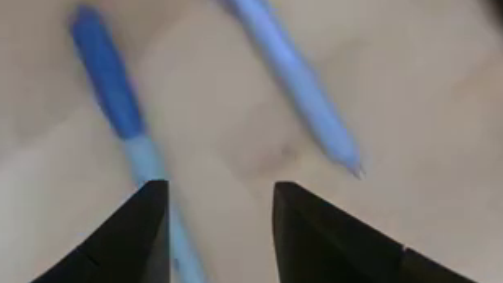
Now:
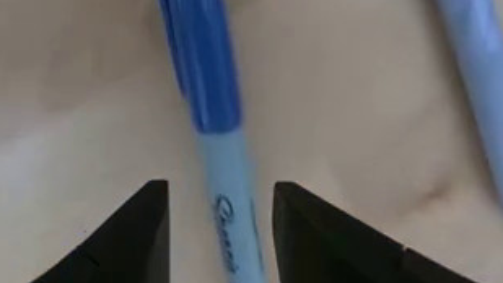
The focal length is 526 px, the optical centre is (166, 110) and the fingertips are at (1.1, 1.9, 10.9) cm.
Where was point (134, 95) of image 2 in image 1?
[76, 125]
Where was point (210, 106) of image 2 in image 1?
[125, 122]
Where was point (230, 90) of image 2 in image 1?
[133, 111]
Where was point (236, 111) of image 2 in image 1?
[142, 122]
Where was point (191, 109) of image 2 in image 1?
[112, 125]
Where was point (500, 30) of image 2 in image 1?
[294, 48]
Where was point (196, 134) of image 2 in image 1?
[118, 141]
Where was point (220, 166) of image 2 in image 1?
[138, 160]
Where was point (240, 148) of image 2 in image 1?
[149, 146]
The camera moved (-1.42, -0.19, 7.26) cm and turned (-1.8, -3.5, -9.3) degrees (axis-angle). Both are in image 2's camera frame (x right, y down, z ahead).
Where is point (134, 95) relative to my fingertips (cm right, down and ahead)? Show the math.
Match in image 1: (76, 125)
Lens distortion: small
Without the rotation = (76, 125) rotated by (1.8, 3.5, 9.3) degrees = (109, 96)
Shift in x = 109 - 134 = -25 px
Pixels from centre = 109 - 166 = -57 px
Depth = (focal length · move right - pixels from centre · move ahead) / shift = (526 · (-1.42) - (-57) · 7.26) / (-25) = (-746.92 - (-413.82)) / (-25) = -333.1 / (-25) = 13.3 cm
Right of the camera = (x - centre x) · depth / focal length = (134 - 166) · 13.3 / 526 = -0.8 cm
Down from the camera = (y - centre y) · depth / focal length = (95 - 110) · 13.3 / 526 = -0.4 cm
From the fingertips = (right, down, depth) - fingertips = (-0.8, -0.4, 13.3) - (1.1, 1.9, 10.9) = (-1.9, -2.3, 2.4) cm
Between the fingers? no
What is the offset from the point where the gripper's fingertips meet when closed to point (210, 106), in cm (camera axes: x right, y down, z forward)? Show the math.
Match in image 1: (125, 122)
Lens distortion: small
Without the rotation = (125, 122) rotated by (1.8, 3.5, 9.3) degrees = (157, 101)
Shift in x = 157 - 210 = -53 px
Pixels from centre = 157 - 166 = -9 px
Depth = (focal length · move right - pixels from centre · move ahead) / shift = (526 · (-1.42) - (-9) · 7.26) / (-53) = (-746.92 - (-65.34)) / (-53) = -681.58 / (-53) = 12.9 cm
Right of the camera = (x - centre x) · depth / focal length = (210 - 166) · 12.9 / 526 = 1.1 cm
Down from the camera = (y - centre y) · depth / focal length = (106 - 110) · 12.9 / 526 = -0.1 cm
From the fingertips = (right, down, depth) - fingertips = (1.1, -0.1, 12.9) - (1.1, 1.9, 10.9) = (0.0, -2.0, 2.0) cm
Between the fingers? no
